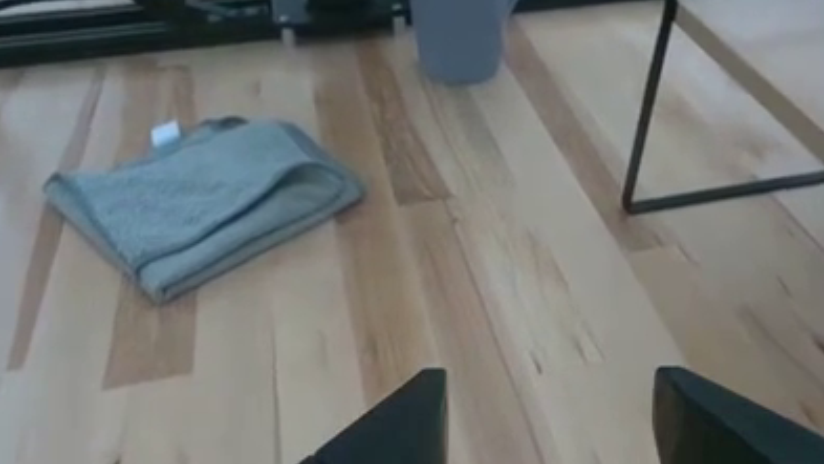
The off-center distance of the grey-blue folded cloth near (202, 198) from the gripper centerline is 20.1 cm left.
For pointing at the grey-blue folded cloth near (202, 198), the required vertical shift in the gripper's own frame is down.
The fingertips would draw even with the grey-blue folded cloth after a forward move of 35.1 cm.
